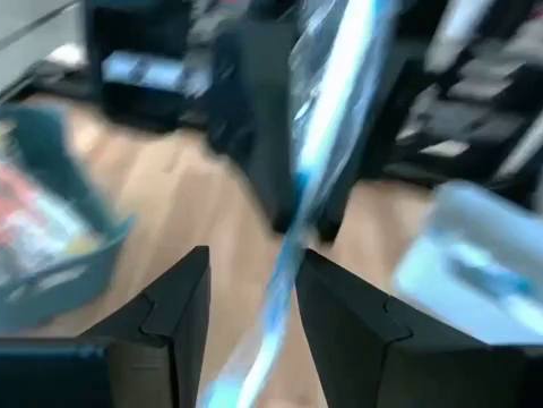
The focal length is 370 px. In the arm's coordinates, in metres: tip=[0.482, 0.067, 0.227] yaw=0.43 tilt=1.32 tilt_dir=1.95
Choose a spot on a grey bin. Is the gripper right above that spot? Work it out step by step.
Grey bin: pixel (13, 306)
Spot straight below the gripper: (254, 270)
Offset right in the picture ≈ -0.127 m
Offset up in the picture ≈ 0.086 m (as if seen from straight overhead; perspective puts the point's pixel below the landing spot)
Picture right, in the arm's axes = (cos(yaw), sin(yaw)) = (cos(0.43), sin(0.43)) = (0.909, 0.417)
Picture up, in the arm's axes = (-sin(yaw), cos(yaw)) = (-0.417, 0.909)
Move = offset right * picture right + offset up * picture up = -0.127 * (0.909, 0.417) + 0.086 * (-0.417, 0.909) = (-0.151, 0.025) m
Goal = tip + move = (0.482, 0.067) + (-0.151, 0.025) = (0.331, 0.092) m
Length of the move = sqrt((-0.151)^2 + 0.025^2) = 0.153 m
Lined up (within 0.02 m)? 0.153 >= 0.02, so no
